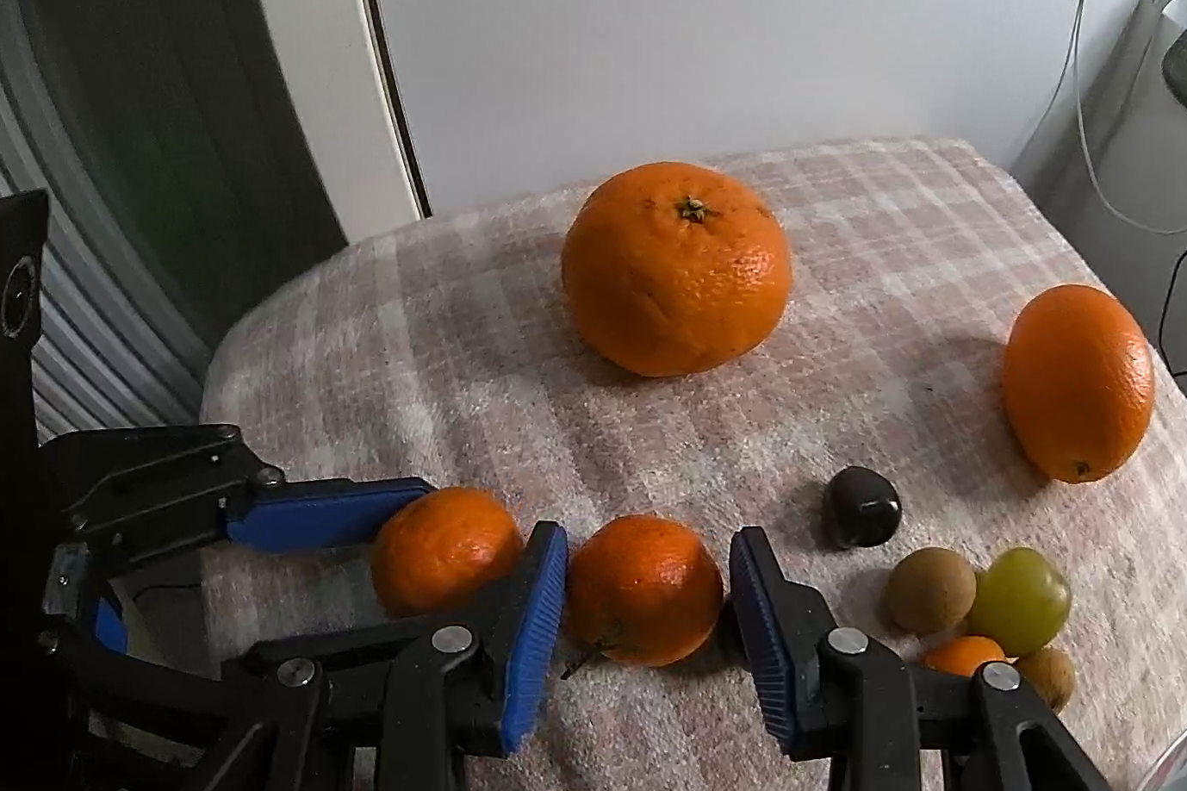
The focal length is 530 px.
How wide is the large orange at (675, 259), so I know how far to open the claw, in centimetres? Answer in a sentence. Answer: The large orange at (675, 259) measures 6.8 centimetres across.
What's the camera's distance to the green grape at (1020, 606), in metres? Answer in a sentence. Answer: The green grape at (1020, 606) is at a depth of 0.116 metres.
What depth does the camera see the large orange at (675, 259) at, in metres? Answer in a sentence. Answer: The estimated depth of the large orange at (675, 259) from the camera is 0.136 metres.
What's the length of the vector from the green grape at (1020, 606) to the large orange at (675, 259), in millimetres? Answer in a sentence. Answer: As the crow flies, the green grape at (1020, 606) to the large orange at (675, 259) is 140 millimetres.
